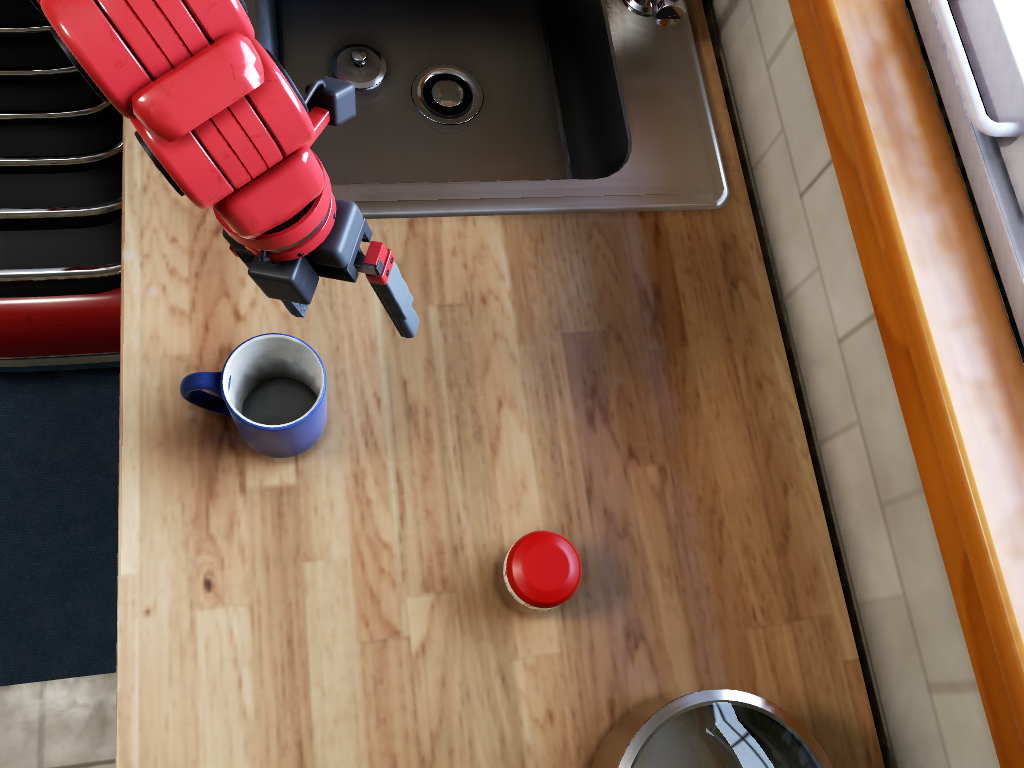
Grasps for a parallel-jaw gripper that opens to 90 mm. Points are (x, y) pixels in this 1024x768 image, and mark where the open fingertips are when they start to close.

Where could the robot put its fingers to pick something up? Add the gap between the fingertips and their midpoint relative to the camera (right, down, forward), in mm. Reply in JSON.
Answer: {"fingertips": [[509, 531], [566, 615]], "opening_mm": 83, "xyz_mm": [21, 157, 746]}

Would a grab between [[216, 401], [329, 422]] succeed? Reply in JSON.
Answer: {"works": true}

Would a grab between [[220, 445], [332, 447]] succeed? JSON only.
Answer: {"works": false, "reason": "slips"}

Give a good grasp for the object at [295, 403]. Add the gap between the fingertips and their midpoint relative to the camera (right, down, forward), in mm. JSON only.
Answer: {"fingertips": [[229, 429], [333, 405]], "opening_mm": 90, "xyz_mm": [-200, 29, 784]}

